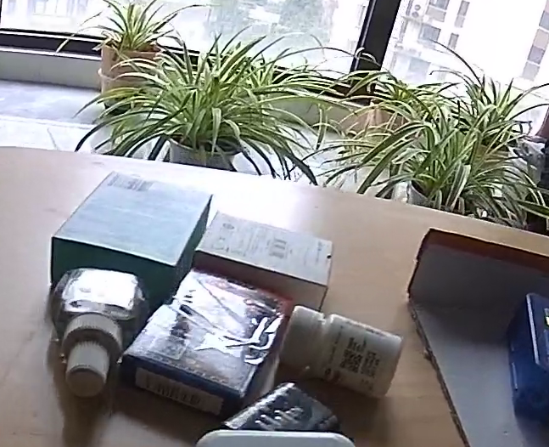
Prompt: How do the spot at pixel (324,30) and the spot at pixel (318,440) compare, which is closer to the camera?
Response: The spot at pixel (318,440)

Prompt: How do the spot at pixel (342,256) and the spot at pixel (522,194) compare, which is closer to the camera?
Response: The spot at pixel (342,256)

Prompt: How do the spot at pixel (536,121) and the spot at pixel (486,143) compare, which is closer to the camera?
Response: The spot at pixel (486,143)

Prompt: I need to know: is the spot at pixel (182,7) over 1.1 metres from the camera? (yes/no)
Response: Yes

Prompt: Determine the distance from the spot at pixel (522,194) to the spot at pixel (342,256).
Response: 1.13 metres

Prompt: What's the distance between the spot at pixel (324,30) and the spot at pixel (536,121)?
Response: 0.70 metres

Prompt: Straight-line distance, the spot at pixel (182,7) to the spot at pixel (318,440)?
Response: 1.85 metres

